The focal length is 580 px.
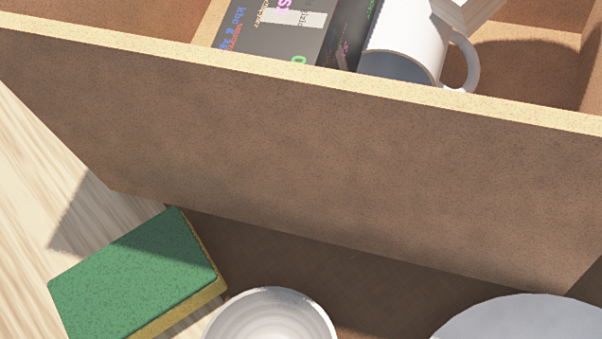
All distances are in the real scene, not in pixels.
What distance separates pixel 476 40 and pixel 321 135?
288mm

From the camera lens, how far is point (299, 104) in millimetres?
292

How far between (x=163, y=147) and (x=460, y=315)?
23.6 cm

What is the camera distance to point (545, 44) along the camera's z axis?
1.718 ft

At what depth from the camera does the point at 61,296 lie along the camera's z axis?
44.4 centimetres

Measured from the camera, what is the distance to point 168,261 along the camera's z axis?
1.457 ft

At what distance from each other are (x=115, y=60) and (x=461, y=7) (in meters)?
0.223

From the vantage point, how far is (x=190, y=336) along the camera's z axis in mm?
451

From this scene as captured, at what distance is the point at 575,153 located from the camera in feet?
0.837

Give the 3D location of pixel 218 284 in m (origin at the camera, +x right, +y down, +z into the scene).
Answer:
(-0.062, 0.087, 0.444)

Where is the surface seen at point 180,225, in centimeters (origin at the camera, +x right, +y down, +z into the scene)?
(-9.3, 4.4, 45.7)

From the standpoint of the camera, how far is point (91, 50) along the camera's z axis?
310 mm

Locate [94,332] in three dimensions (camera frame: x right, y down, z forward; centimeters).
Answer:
(-14.8, 11.7, 42.7)

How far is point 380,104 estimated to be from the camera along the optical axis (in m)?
0.269

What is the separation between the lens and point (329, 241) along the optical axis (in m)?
0.465
